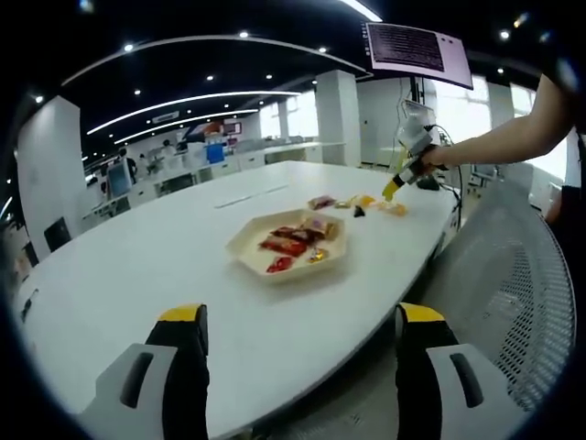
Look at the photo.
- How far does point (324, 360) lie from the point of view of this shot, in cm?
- 15.8 cm.
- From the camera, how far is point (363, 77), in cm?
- 367.4 cm.
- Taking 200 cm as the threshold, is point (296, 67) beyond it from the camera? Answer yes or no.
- Yes.
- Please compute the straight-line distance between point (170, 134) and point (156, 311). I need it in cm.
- 685.9 cm.
